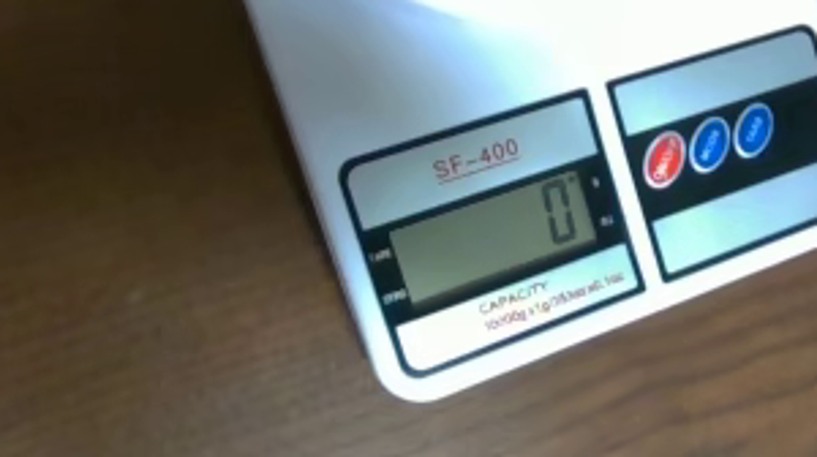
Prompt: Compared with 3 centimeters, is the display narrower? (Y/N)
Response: Y.

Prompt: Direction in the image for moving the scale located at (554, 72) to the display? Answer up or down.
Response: Down.

